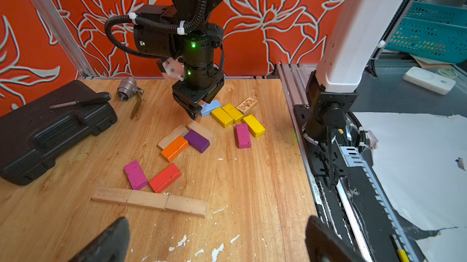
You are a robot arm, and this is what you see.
The vertical direction in the picture that takes the printed block at 246,105 to the magenta block at 135,174 is down.
The sideways direction that takes the gripper away from the purple block at 197,140 is right.
For the magenta block at 135,174 to get to the printed block at 246,105, it must be dragged across the image to the right.
The way the red block at 165,177 must go, vertically in the frame, to land at the printed block at 246,105 is up.
direction to move the printed block at 246,105 to reach the red block at 165,177, left or right: left
Vertical direction in the photo, the printed block at 246,105 to the orange block at 174,148: down.
In the image, the sideways direction away from the orange block at 174,148 for the gripper is right.
